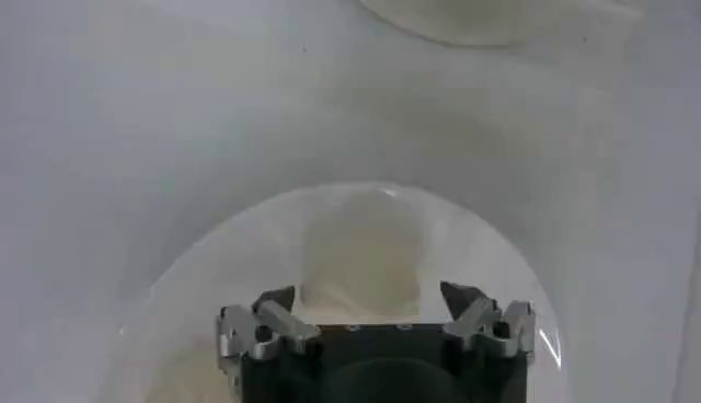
Input: Report the depth value at the point at x=537, y=193. (in centimetres) Leave out the unit.
Output: 27.5
Input: Distance of the point at x=237, y=274 from the lens? (in centimetres) Leave out the unit.
Output: 22.0
Input: Is it the point at x=46, y=380 or the point at x=533, y=382 that's closer to the camera?
Output: point at x=46, y=380
